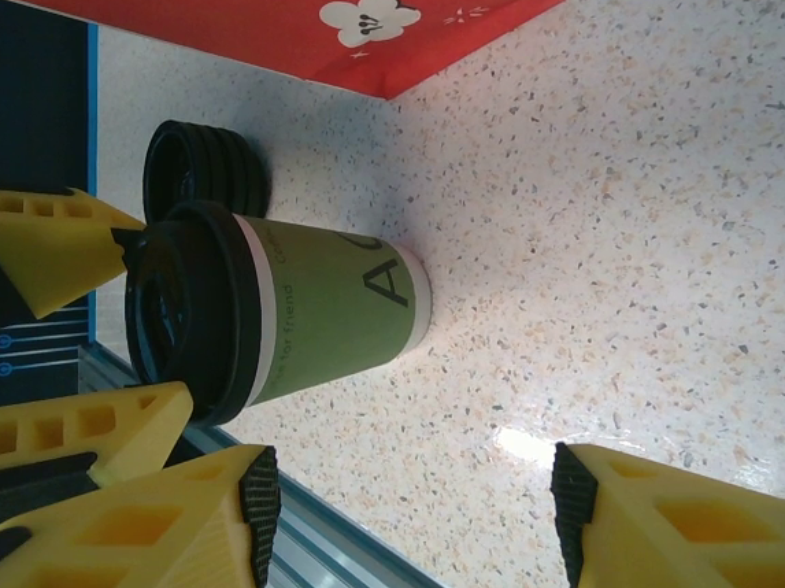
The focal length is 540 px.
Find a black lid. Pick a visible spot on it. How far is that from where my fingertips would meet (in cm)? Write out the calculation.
Where the fingertips would meet: pixel (414, 469), depth ≈ 9.3 cm
Black lid: pixel (192, 302), depth ≈ 17.8 cm
Forward = object depth − fingertip depth = 17.8 − 9.3 = 8.5 cm
Right of the fingertips ≈ -7.3 cm
Down from the fingertips ≈ -2.4 cm
Distance = √(forward² + right² + down²) = √(8.5² + (-7.3)² + (-2.4)²) = 11.5 cm
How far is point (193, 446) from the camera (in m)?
0.473
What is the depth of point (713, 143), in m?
0.176
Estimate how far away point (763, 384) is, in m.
0.167
